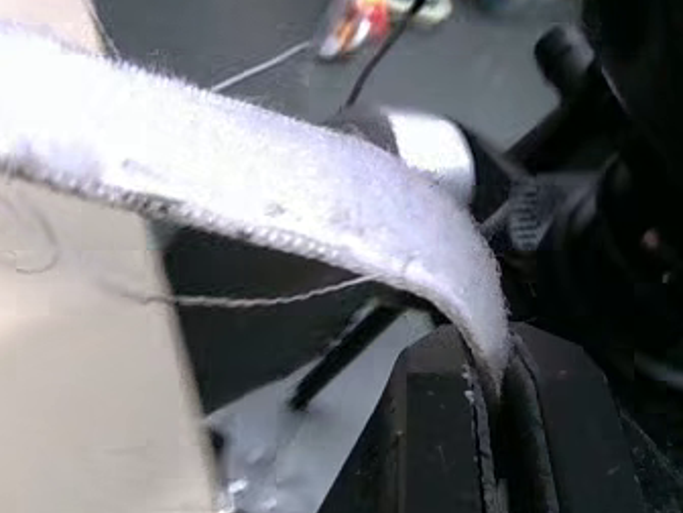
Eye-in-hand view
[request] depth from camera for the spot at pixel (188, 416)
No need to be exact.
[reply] 159 millimetres
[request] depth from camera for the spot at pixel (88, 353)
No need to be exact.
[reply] 161 millimetres
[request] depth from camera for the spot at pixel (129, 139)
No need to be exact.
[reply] 66 millimetres
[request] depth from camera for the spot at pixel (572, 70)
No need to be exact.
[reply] 526 millimetres
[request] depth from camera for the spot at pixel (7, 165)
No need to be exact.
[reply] 64 millimetres
